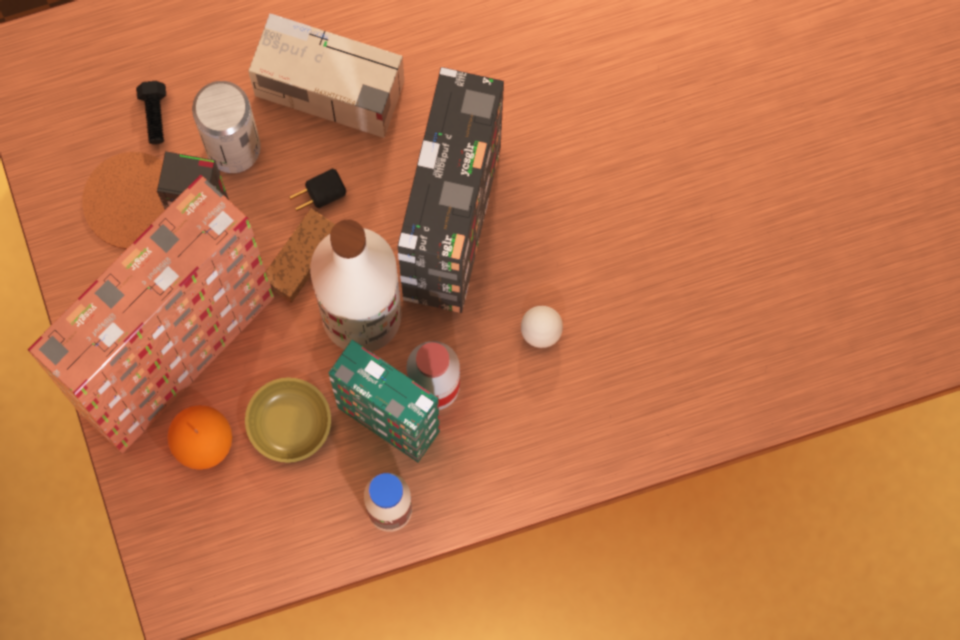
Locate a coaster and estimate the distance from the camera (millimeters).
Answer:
(123, 197), 2454 millimeters

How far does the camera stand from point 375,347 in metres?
2.41

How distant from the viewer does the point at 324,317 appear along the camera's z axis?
7.685 feet

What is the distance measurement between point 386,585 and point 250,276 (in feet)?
3.34

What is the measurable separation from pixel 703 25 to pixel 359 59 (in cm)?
34.8

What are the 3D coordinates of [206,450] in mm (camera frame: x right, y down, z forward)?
(-252, 120, 2355)

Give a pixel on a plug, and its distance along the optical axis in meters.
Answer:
(323, 189), 2.437 meters

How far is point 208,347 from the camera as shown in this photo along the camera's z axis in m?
2.37

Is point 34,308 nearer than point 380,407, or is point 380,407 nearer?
point 380,407

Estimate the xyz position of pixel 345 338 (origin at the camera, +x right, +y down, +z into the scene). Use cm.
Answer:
(-12.5, 1.7, 237.0)

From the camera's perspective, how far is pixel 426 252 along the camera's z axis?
87.79 inches

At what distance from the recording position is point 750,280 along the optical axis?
96.24 inches

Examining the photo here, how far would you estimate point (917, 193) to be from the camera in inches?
97.01

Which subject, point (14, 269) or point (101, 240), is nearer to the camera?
point (101, 240)

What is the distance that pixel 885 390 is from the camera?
2422mm

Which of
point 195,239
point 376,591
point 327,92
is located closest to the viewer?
point 195,239

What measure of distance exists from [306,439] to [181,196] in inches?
13.65

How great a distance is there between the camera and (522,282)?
2.44m

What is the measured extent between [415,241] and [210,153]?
284mm
